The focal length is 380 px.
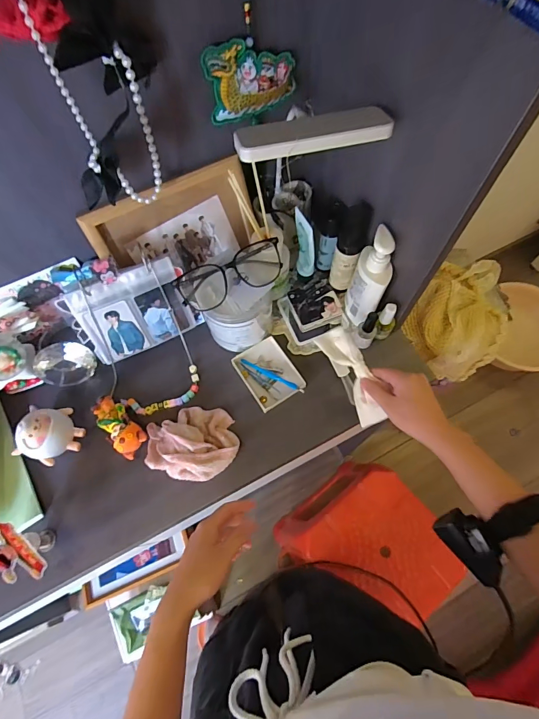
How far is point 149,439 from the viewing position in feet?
1.685

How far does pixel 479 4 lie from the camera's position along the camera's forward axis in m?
0.257

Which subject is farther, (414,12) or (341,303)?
(341,303)

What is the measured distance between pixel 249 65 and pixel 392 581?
0.881 metres

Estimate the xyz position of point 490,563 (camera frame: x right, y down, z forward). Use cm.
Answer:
(21.9, 20.2, 37.4)

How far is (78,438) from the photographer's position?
1.698 feet

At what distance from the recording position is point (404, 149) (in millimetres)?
373

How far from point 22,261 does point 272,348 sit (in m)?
0.351

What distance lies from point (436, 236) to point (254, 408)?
0.319 metres

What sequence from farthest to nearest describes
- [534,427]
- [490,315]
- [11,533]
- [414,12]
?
1. [534,427]
2. [490,315]
3. [11,533]
4. [414,12]

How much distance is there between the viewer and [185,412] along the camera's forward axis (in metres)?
0.531

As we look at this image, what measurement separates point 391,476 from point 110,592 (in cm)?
73.9

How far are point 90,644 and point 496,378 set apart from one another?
5.007ft

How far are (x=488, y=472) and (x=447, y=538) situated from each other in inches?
3.19

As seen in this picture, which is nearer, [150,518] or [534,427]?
[150,518]

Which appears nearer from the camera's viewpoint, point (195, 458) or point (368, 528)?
point (195, 458)

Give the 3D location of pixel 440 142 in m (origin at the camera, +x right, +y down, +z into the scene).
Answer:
(0.152, -0.192, 0.335)

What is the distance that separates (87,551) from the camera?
486mm

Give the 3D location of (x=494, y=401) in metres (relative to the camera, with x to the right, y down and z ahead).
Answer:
(0.773, 0.145, 1.293)

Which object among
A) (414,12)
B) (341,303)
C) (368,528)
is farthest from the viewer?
(368,528)

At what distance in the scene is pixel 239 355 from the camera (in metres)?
0.561

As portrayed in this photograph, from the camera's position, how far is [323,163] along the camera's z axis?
20.90 inches

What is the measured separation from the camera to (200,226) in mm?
550
